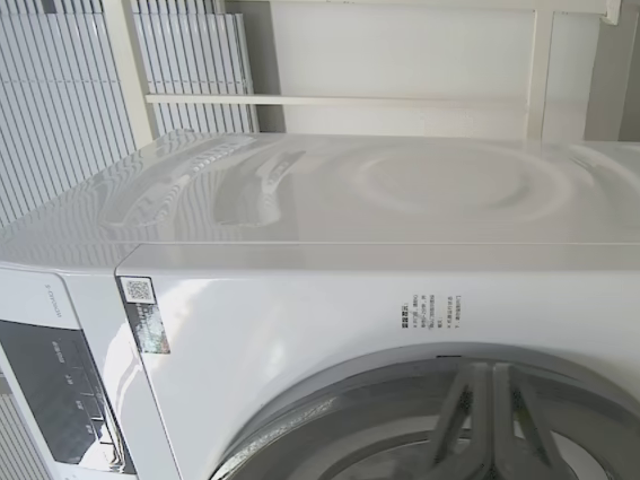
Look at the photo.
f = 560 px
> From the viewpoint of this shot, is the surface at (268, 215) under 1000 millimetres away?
Yes.
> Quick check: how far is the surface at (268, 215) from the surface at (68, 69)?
1084 millimetres.
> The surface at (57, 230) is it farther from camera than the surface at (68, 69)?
No.
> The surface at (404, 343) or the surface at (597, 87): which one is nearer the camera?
The surface at (404, 343).
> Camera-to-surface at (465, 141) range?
712 millimetres.
